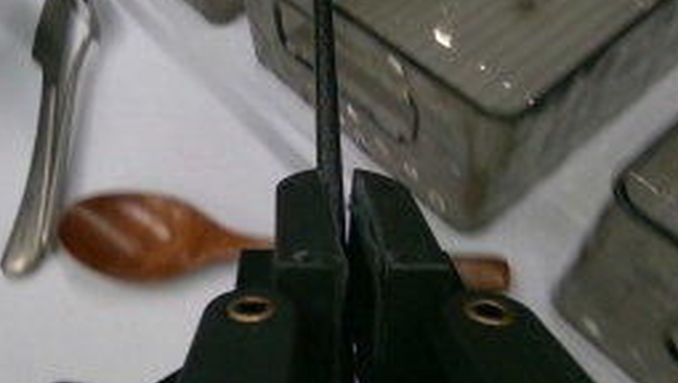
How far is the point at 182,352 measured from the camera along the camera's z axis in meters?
0.219

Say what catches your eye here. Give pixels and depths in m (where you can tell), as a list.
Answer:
- brown wooden spoon (142, 235): 0.232 m
- thin black chopstick (320, 14)

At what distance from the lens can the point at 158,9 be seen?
0.328 m

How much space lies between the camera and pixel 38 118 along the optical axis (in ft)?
0.927

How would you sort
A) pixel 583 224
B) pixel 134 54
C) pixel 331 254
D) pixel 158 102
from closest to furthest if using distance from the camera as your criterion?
pixel 331 254
pixel 583 224
pixel 158 102
pixel 134 54

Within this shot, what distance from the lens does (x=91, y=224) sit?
0.761 feet

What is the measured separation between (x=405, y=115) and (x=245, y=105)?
10.0 cm

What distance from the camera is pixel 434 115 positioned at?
0.658ft

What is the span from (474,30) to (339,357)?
0.257m

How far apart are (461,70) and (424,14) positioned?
0.045 metres

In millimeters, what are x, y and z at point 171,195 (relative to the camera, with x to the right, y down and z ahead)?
(-75, 2, 253)

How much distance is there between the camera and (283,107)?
282 mm

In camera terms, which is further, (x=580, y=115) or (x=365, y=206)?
(x=580, y=115)

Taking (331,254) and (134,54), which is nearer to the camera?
(331,254)

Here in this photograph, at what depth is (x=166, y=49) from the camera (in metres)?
0.309

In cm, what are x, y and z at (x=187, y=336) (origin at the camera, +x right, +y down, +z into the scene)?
(-6.0, 5.7, 22.2)

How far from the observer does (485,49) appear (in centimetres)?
29.6

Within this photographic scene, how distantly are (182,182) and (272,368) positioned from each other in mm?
213
